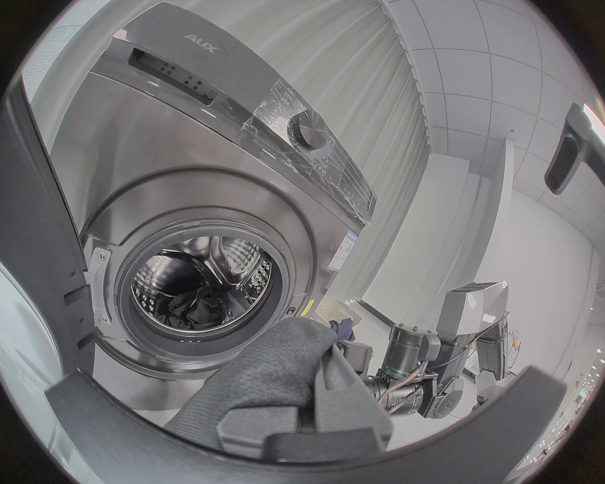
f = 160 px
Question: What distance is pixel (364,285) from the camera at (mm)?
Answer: approximately 2177 mm

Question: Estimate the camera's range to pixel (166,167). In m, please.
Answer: approximately 0.135 m

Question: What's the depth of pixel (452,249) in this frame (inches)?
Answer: approximately 67.5 in

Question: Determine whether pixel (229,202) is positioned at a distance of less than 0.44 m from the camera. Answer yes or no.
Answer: yes

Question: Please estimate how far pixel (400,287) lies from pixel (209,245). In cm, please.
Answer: approximately 236.2 cm

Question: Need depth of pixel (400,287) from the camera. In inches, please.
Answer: approximately 79.6 in

